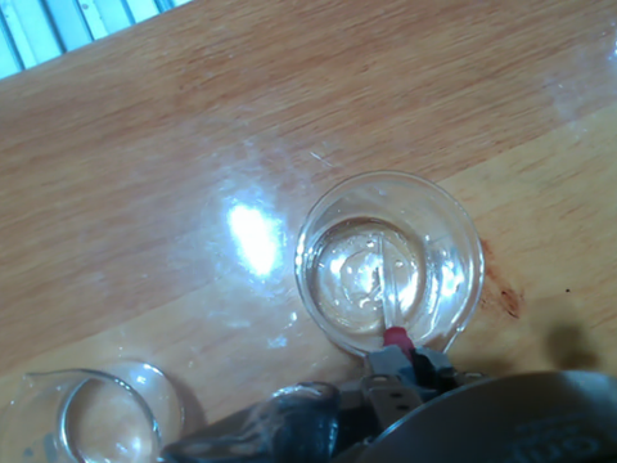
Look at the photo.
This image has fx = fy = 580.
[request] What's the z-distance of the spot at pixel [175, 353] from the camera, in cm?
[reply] 33.8
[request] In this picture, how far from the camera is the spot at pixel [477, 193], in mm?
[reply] 354
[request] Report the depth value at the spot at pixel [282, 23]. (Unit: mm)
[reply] 363
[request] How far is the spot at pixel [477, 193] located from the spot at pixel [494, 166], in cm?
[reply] 2.0
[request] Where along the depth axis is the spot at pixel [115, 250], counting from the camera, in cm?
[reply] 34.4
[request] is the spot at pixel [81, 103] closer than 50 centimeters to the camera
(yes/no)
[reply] yes
